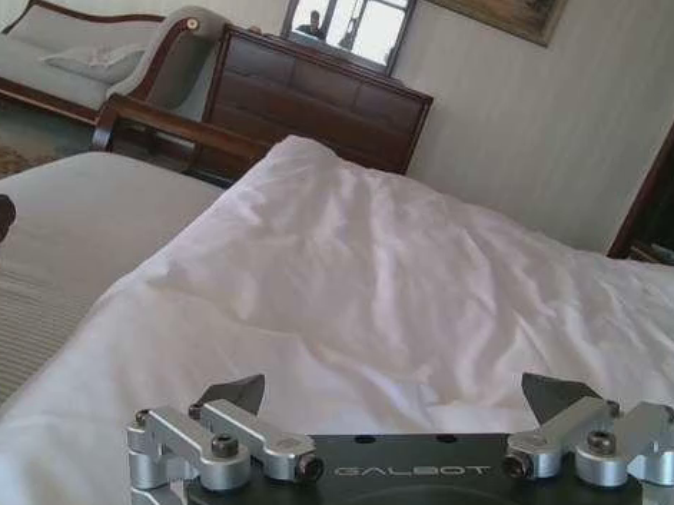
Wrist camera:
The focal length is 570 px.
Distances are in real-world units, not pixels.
How far do you reckon the spot at x=600, y=39 is from the spot at x=571, y=32? Reply in plain English.
Straight line: 0.18 m.
Compute the depth of the spot at x=571, y=32 in camera coordinates. Reply in plain English.
It's 3.32 m away.
Has the spot at x=252, y=129 got more than 2 m of space between it and the camera?
Yes
